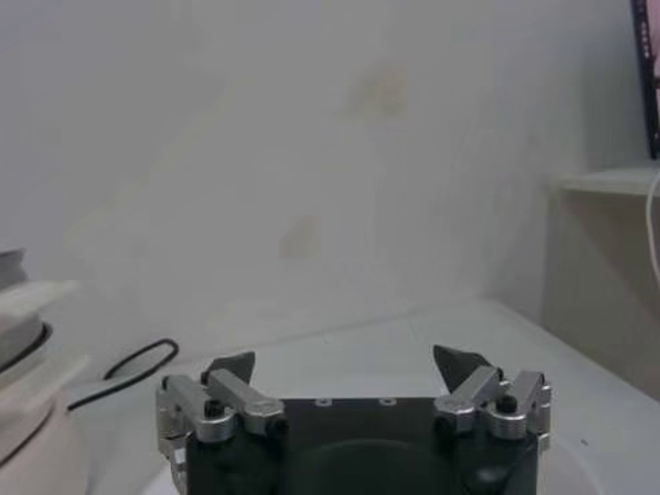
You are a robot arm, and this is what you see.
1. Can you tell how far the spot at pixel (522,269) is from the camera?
around 676 millimeters
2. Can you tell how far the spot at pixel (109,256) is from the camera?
around 612 millimeters
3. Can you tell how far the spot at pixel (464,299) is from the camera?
around 673 millimeters
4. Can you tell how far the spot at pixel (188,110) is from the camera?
around 587 millimeters
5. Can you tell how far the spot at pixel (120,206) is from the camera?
around 603 millimeters
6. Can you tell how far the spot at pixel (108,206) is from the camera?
around 602 millimeters
